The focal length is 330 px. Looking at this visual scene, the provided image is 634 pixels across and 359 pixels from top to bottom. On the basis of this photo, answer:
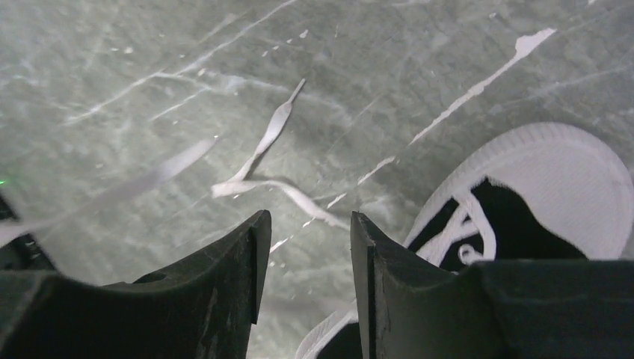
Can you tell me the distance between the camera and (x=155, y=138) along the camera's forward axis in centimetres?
26.0

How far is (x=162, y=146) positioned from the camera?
0.26 meters

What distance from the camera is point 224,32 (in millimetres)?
230

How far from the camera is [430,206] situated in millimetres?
195

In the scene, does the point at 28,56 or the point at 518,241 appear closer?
the point at 518,241

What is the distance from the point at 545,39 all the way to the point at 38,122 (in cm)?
39.8

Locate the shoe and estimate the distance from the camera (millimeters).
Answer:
(523, 194), 165 millimeters

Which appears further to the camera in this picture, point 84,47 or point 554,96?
point 84,47

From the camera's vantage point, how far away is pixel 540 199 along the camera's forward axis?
16.3 centimetres

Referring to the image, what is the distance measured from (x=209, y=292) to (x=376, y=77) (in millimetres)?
176

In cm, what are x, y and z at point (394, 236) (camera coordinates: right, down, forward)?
(4.9, 4.0, 22.4)

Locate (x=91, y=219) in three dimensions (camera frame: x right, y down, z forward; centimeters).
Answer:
(-21.0, 3.8, 29.2)

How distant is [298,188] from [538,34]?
175mm

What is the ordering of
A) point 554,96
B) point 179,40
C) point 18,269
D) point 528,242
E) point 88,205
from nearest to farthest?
point 528,242
point 554,96
point 179,40
point 88,205
point 18,269

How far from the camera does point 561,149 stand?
0.545 feet

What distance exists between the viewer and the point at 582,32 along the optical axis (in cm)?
17.7

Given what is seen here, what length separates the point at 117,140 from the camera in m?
0.27

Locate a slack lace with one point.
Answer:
(241,186)

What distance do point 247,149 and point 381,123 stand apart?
10.0cm
